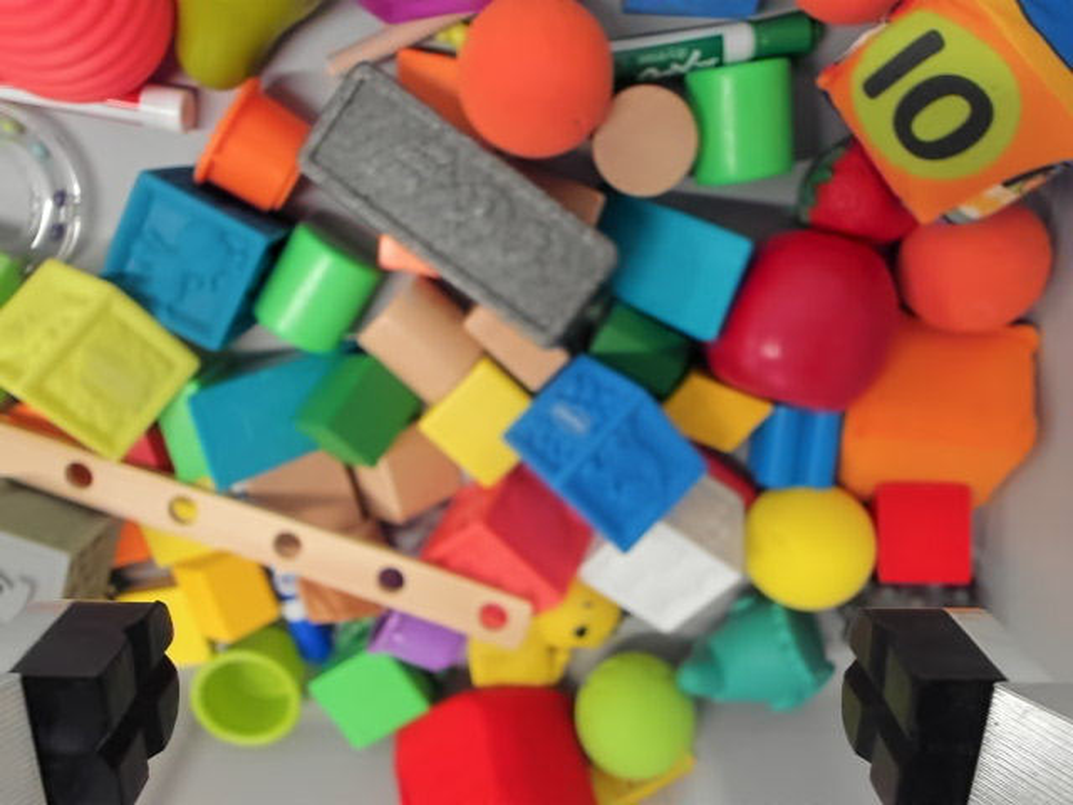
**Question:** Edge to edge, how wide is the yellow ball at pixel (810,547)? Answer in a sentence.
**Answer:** A gripper closing on the yellow ball at pixel (810,547) needs an opening of about 61 mm.

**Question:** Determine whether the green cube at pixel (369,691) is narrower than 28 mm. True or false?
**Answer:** false

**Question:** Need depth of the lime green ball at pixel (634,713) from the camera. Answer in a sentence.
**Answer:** The depth at the lime green ball at pixel (634,713) is 435 mm.

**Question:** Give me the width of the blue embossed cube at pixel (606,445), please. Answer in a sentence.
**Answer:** The true width of the blue embossed cube at pixel (606,445) is 55 mm.

